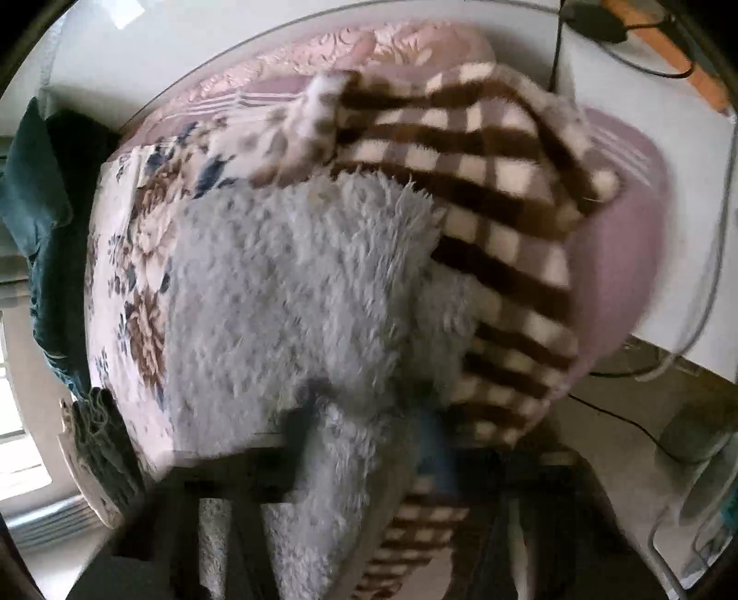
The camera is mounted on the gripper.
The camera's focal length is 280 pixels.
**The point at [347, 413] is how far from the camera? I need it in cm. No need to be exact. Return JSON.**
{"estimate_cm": 11}

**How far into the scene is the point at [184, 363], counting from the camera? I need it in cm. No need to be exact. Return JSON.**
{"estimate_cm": 14}

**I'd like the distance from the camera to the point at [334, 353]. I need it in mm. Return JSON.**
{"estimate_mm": 119}

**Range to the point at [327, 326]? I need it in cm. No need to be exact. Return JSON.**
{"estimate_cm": 12}

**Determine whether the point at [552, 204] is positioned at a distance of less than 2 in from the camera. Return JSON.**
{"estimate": false}

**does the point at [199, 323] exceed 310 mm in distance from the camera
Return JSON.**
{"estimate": false}

